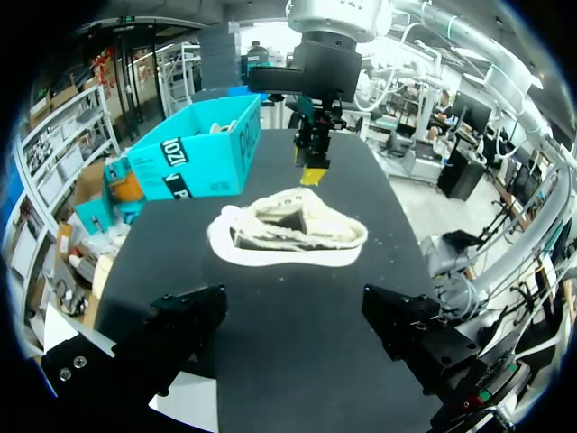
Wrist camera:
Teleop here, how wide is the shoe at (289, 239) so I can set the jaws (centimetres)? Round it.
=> 11
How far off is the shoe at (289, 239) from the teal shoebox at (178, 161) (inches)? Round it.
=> 12
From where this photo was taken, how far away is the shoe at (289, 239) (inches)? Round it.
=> 10
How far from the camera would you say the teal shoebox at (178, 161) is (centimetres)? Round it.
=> 34
